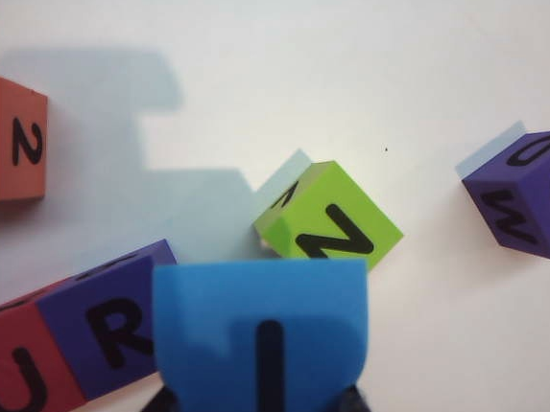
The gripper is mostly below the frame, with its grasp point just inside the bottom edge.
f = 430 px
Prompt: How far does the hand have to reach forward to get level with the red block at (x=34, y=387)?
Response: 6.3 cm

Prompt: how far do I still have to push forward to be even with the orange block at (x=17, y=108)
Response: 12.4 cm

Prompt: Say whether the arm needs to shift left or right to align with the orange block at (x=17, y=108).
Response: left

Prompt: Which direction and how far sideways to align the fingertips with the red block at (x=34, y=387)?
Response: 10.6 cm to the left

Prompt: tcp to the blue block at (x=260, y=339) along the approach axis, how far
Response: 0.8 cm

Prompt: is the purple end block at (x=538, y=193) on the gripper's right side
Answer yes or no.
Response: yes

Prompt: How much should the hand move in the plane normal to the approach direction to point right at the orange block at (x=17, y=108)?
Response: 11.6 cm to the left / 3.0 cm up

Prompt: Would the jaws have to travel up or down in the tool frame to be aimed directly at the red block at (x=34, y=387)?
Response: down

